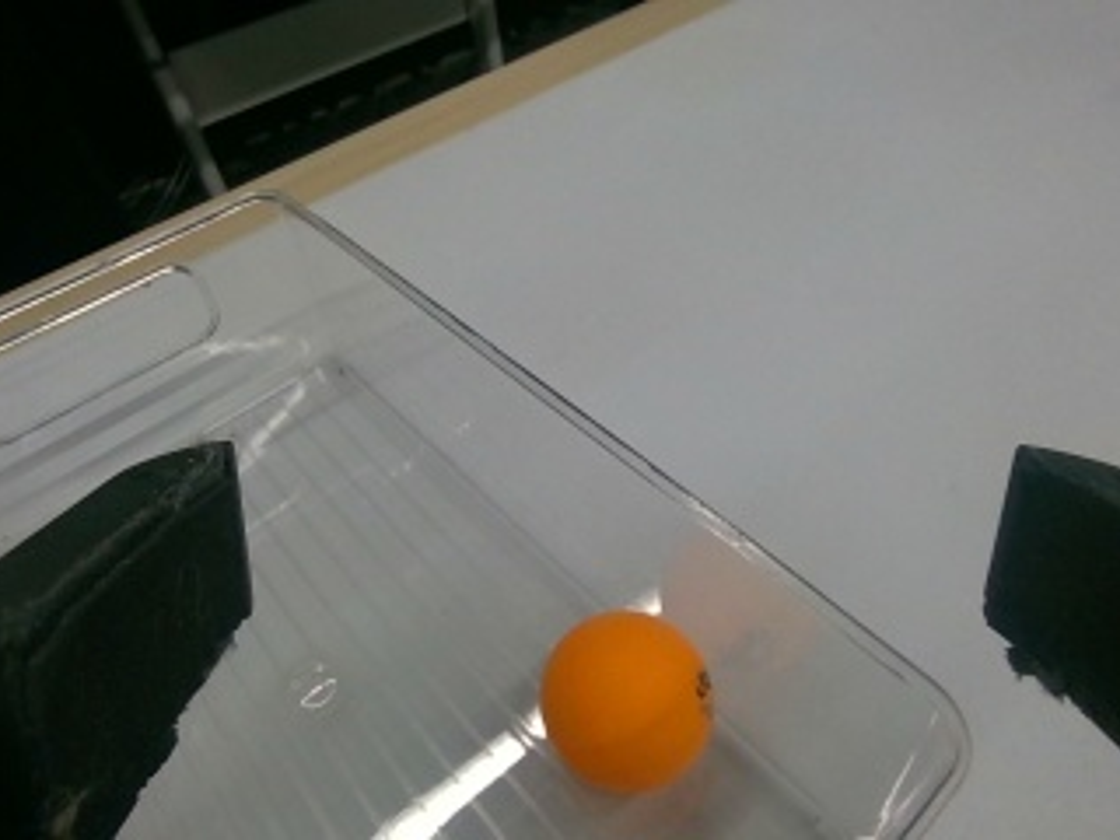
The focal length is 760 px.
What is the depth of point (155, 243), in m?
0.248
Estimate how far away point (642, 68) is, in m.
0.481
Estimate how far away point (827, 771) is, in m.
0.182
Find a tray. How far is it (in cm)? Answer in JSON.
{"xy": [460, 519], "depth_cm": 25.0}
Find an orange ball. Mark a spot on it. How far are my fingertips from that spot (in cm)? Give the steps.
Where the fingertips would meet: at (618, 463), depth ≈ 11.2 cm
Orange ball: at (624, 694), depth ≈ 16.4 cm
Ahead = object depth − fingertip depth = 16.4 − 11.2 = 5.2 cm
Right of the fingertips ≈ 0.6 cm
Down from the fingertips ≈ 5.3 cm
Total distance = √(ahead² + right² + down²) = √(5.2² + 0.6² + 5.3²) = 7.4 cm
